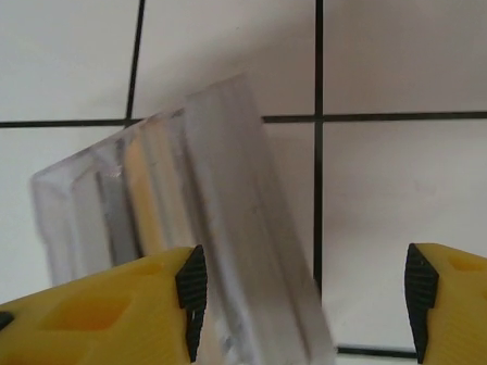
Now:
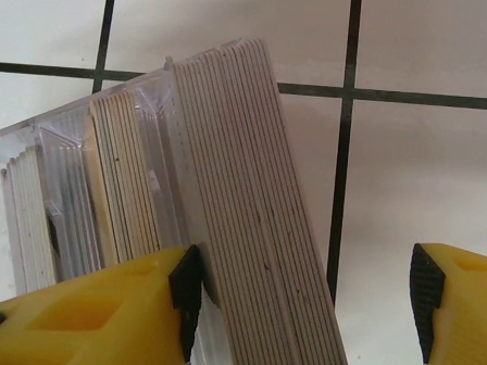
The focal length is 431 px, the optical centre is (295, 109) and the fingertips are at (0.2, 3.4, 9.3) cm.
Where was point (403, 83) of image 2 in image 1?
[362, 107]
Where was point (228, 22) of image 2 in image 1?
[224, 73]
